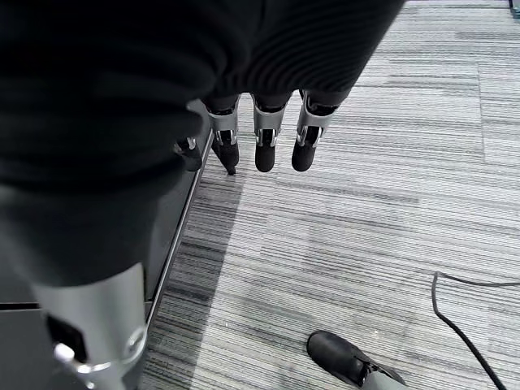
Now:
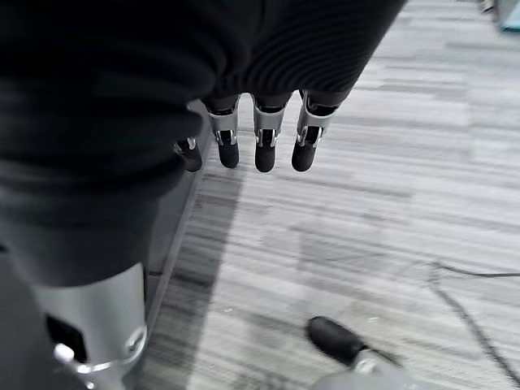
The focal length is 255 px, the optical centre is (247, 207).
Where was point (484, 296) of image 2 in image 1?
[494, 308]
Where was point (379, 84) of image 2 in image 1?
[384, 81]
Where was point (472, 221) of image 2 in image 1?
[482, 228]
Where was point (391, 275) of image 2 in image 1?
[394, 285]
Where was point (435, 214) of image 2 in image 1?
[442, 221]
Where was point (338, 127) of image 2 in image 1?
[339, 127]
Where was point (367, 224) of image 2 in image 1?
[370, 232]
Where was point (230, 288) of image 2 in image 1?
[228, 301]
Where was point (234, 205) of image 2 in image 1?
[233, 214]
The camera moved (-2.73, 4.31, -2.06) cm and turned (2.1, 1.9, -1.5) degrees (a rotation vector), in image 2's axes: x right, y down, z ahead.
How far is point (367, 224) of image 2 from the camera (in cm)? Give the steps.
In image 1: (370, 232)
Lens distortion: small
Corrected for the turn = (370, 232) rotated by (-2.1, -1.9, 1.5) degrees = (359, 244)
Disparity in y = 244 - 224 = 20 px
Pixels from centre = 244 - 207 = 37 px
Depth = (focal length * move down - pixels from centre * move ahead) / disparity = (255 * 4.31 - 37 * (-2.06)) / 20 = (1099.05 - (-76.22)) / 20 = 1175.27 / 20 = 58.8 cm
